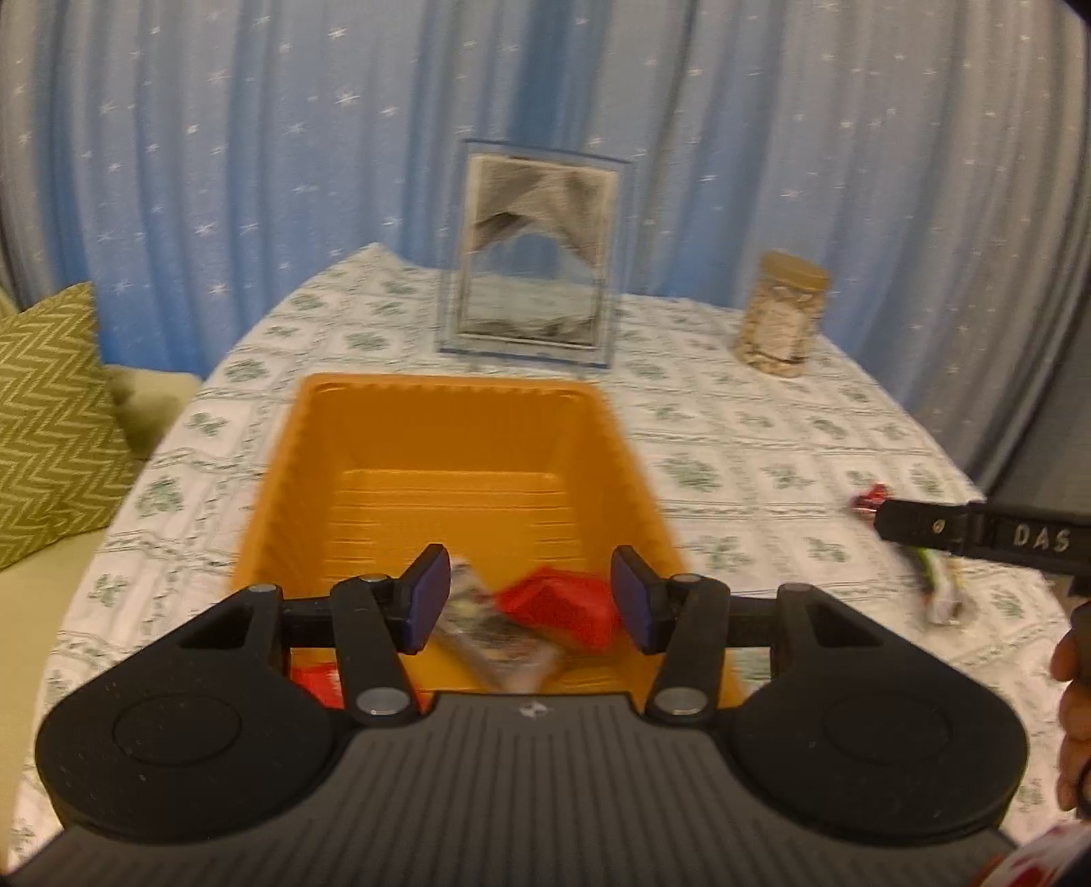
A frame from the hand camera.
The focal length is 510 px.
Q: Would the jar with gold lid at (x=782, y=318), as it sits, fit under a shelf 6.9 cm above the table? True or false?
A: false
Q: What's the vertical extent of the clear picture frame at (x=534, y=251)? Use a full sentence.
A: In this pose, the height of the clear picture frame at (x=534, y=251) is 19.6 cm.
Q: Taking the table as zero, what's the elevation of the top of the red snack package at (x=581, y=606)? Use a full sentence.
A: The top of the red snack package at (x=581, y=606) is 5.3 cm above the table.
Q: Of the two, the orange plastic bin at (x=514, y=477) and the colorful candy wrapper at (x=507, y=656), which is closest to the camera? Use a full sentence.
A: Of the two, the orange plastic bin at (x=514, y=477) and the colorful candy wrapper at (x=507, y=656), the one nearest the camera is the colorful candy wrapper.
